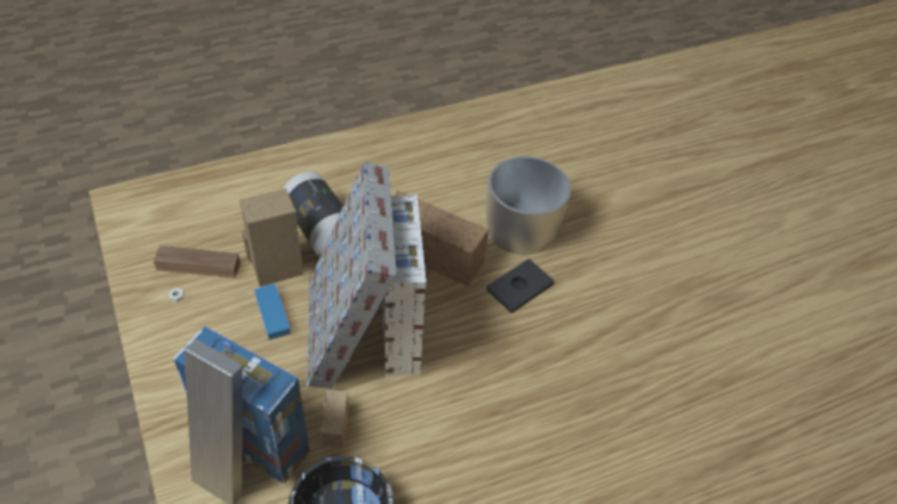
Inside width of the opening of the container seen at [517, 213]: 11 cm
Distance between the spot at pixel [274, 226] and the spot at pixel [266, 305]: 11 cm
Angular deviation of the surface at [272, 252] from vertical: 0 degrees
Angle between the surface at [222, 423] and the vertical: 12 degrees
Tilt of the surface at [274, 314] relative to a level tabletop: 0 degrees
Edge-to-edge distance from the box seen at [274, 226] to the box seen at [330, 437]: 21 cm
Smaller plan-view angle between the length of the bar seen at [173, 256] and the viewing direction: 89 degrees
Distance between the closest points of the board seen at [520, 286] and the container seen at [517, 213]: 1 cm
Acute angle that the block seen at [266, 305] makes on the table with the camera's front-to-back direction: 25 degrees
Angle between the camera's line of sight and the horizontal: 49 degrees
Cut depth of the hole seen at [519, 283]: 1 cm
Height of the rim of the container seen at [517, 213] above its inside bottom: 9 cm
